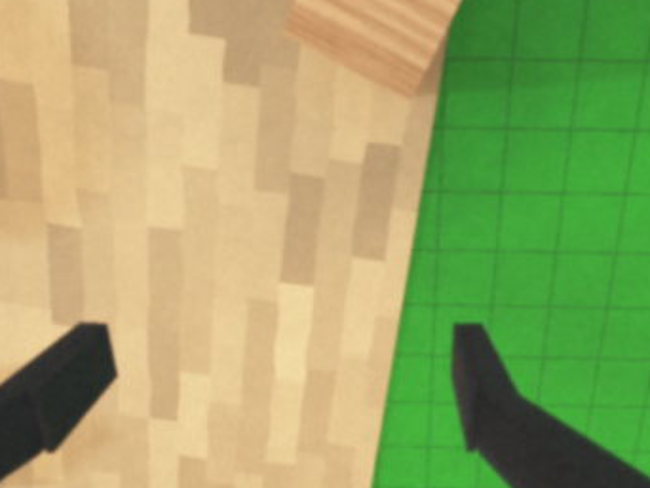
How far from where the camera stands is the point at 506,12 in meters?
0.183

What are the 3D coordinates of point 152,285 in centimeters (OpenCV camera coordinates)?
(-6.8, 1.7, 22.8)

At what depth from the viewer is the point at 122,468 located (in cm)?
25.7

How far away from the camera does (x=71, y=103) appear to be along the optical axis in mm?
211

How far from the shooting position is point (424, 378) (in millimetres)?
226

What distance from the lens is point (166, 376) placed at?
0.786ft

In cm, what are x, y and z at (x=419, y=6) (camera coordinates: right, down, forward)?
(2.6, -6.4, 14.9)

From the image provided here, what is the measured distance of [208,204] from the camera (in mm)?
215

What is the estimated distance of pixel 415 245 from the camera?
210 millimetres

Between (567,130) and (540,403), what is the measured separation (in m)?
0.115

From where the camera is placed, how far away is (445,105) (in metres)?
0.194

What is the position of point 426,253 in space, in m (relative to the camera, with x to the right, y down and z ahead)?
(0.040, 0.004, 0.210)

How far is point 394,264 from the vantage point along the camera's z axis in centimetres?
21.2
